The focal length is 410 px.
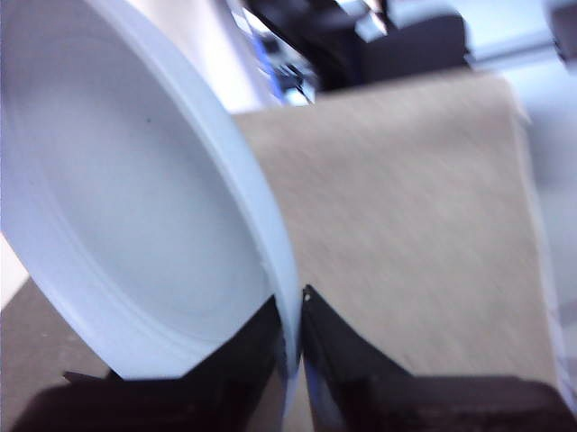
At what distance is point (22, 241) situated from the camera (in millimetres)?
185

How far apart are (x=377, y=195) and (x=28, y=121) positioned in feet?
1.535

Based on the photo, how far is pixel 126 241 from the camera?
17.3 cm

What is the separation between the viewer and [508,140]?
562 millimetres

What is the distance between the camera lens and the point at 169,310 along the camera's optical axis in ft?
0.597

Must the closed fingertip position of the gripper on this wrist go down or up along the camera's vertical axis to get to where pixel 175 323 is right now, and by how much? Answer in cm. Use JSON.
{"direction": "down", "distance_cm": 2.1}

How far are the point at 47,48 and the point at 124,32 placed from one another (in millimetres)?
70

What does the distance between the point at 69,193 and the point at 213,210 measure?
75 millimetres

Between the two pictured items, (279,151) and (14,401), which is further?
(279,151)

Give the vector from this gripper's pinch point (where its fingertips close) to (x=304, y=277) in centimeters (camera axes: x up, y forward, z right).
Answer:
(-5.0, 38.4, 1.1)

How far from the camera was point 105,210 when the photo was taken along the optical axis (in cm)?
16.7

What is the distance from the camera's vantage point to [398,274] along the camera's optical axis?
1.556ft

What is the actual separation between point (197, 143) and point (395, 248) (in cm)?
41.1

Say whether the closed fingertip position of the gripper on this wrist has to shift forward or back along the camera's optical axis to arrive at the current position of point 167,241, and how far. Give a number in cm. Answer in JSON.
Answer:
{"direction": "forward", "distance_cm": 2.6}

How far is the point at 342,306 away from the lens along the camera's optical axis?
47.0cm

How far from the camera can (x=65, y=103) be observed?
0.479 ft

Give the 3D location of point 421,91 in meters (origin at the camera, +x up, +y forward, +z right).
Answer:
(0.215, 0.704, 0.216)

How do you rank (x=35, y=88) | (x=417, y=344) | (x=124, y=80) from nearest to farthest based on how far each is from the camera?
(x=124, y=80), (x=35, y=88), (x=417, y=344)

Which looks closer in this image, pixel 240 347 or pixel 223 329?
pixel 240 347

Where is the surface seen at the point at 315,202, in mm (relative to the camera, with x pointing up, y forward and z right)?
(20, 606, 31)

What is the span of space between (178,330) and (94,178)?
7.5cm

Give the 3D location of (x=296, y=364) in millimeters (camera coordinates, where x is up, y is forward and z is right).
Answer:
(-42, 115, 0)

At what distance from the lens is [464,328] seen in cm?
40.8

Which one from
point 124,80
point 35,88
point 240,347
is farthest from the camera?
point 35,88

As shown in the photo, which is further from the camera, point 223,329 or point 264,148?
point 264,148

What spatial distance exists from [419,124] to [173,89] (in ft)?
2.018

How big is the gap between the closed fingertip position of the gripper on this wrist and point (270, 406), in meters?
0.045
